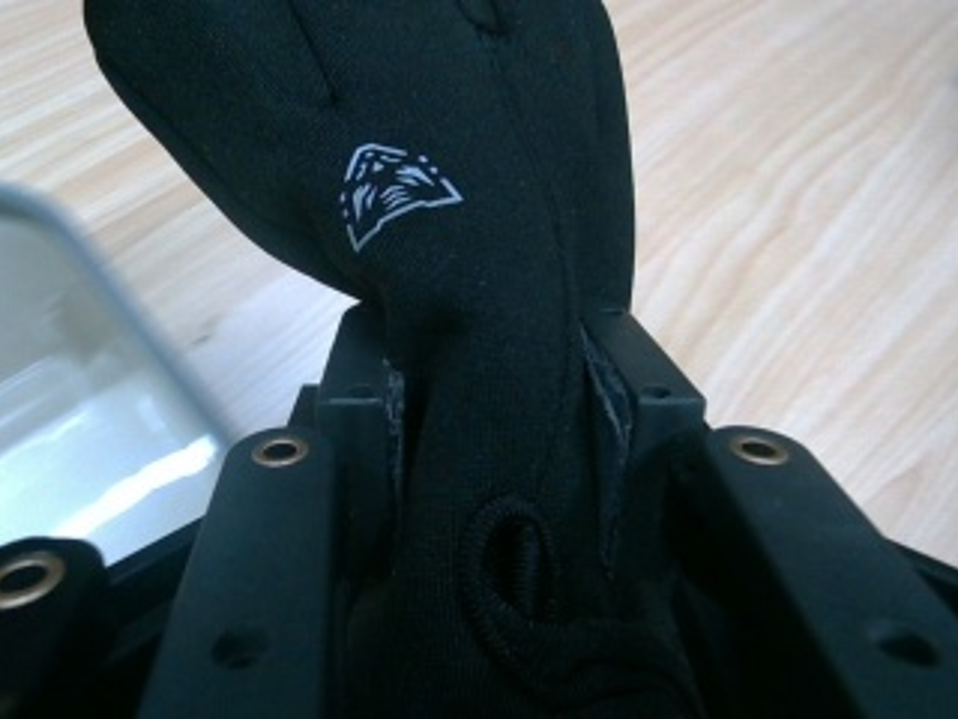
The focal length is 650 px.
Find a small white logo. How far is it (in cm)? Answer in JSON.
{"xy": [396, 184], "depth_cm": 9.3}
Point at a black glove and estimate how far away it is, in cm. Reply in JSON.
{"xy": [396, 130], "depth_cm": 9.4}
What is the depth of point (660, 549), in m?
0.087
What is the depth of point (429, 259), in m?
0.091
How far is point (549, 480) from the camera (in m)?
0.087
